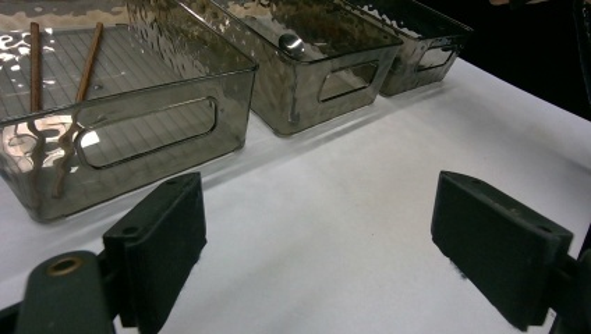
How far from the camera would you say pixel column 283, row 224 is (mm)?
215 millimetres

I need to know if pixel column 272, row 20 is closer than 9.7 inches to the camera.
no

